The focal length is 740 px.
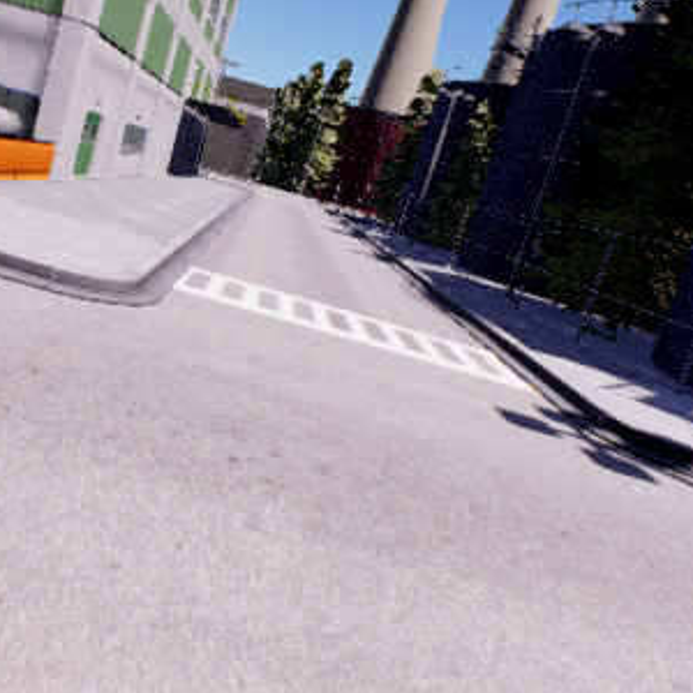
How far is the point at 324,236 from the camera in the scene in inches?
1384

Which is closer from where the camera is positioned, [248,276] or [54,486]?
[54,486]

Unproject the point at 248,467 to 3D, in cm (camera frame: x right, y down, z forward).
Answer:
(-88, 100, 631)

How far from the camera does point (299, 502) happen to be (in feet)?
19.8

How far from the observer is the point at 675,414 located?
46.4 ft

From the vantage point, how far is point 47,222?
44.0 ft

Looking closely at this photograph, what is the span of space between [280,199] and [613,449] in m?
54.8

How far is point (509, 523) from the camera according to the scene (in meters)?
7.18

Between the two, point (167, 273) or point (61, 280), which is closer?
point (61, 280)

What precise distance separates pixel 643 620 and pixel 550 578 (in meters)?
0.65

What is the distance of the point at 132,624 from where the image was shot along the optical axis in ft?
12.7

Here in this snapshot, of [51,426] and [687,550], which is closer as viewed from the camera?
[51,426]

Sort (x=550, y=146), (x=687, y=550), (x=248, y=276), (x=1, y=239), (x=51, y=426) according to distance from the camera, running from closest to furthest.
1. (x=51, y=426)
2. (x=687, y=550)
3. (x=1, y=239)
4. (x=248, y=276)
5. (x=550, y=146)

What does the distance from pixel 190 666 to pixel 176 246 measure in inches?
499

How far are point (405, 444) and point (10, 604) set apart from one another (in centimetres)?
525

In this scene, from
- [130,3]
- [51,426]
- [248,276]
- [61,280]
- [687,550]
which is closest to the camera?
[51,426]

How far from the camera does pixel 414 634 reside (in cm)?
483

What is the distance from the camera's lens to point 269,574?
485 cm

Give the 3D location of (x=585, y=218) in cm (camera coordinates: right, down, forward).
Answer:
(812, -471, 2786)

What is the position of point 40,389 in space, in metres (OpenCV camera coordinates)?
(-2.78, 0.38, 6.34)

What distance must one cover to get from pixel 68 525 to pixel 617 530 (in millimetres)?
5571

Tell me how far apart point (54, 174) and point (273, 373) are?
1650 cm

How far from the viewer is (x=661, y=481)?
10.4 metres
